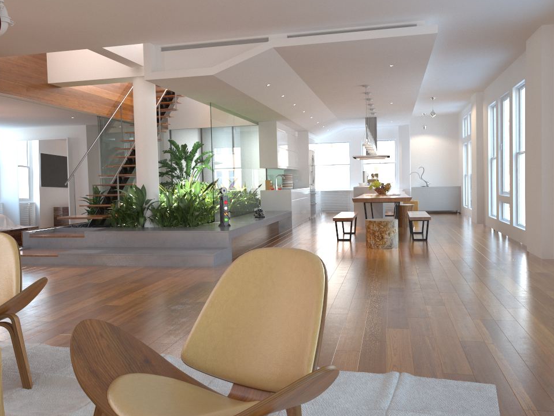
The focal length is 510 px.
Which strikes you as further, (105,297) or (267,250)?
(105,297)

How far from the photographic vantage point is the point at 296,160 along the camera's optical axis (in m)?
13.1

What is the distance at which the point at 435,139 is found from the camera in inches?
570

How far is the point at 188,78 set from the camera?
6.23 metres

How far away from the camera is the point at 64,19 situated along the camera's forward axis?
5240 mm

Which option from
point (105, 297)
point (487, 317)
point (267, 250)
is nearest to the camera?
point (267, 250)

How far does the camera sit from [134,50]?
23.4 ft

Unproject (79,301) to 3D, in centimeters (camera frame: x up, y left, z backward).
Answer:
(-81, 172, -444)

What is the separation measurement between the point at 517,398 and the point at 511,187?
6467mm

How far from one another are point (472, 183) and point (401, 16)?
21.6ft

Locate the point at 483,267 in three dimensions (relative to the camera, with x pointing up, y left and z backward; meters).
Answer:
(-0.64, -2.26, -5.63)

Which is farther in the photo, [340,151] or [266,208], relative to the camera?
[340,151]

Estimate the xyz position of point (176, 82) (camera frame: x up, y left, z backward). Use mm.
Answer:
(1575, 1267, -6419)

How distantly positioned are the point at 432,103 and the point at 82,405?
11.1 meters

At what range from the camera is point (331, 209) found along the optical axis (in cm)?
1578

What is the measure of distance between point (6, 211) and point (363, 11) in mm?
9958

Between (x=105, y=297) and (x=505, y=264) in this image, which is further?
(x=505, y=264)

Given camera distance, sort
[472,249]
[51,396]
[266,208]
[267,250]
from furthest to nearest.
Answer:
[266,208] → [472,249] → [51,396] → [267,250]

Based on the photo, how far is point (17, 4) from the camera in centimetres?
475

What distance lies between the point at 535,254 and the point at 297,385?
6.01m

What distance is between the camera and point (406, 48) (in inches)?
239

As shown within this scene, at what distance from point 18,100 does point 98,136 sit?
166 centimetres

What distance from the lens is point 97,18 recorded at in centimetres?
523
